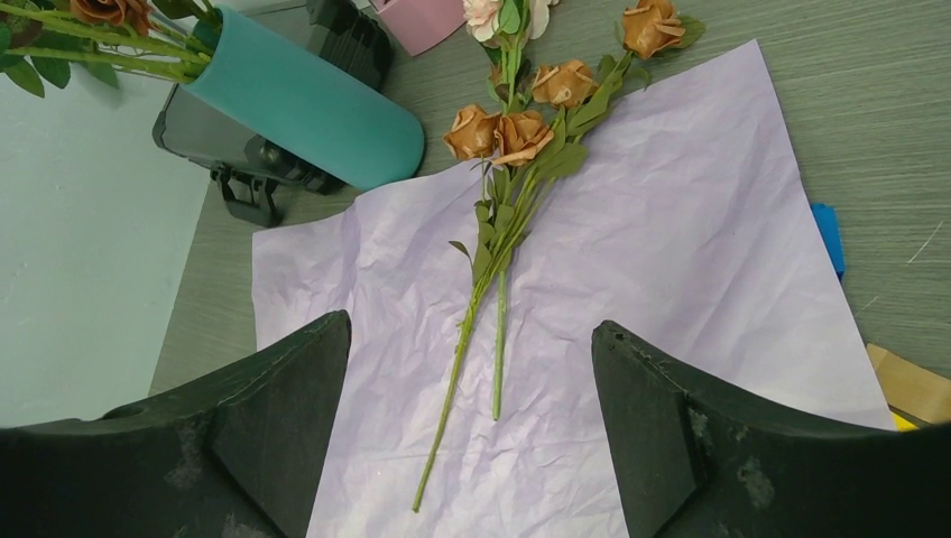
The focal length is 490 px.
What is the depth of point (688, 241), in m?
0.336
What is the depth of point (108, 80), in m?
0.728
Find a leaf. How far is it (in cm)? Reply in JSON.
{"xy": [51, 66], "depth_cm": 29.5}
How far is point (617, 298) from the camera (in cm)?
35.8
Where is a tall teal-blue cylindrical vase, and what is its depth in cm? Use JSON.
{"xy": [282, 92], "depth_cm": 39.3}
